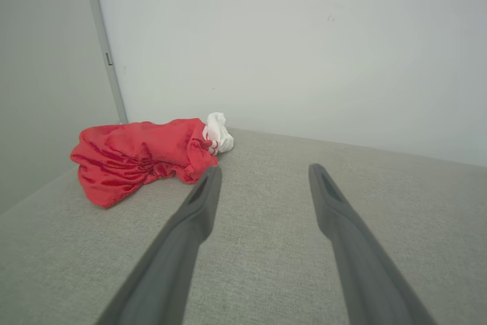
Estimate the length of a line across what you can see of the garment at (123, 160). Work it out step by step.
Actual span ≈ 16.7 cm
Edges: (78, 173), (203, 137)
Span in pixels = √((203 − 78)² + (173 − 137)²) = 130 px
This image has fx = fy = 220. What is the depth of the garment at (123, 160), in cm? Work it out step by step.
Distance from the camera = focal length × actual span / span in pixels = 220 × 16.7 / 130 = 28.3 cm
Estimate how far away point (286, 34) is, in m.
0.578
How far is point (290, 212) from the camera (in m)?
0.278
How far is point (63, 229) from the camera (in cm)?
24.0
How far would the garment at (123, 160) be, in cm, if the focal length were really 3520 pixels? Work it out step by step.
Distance from the camera = focal length × actual span / span in pixels = 3520 × 16.7 / 130 = 452.2 cm
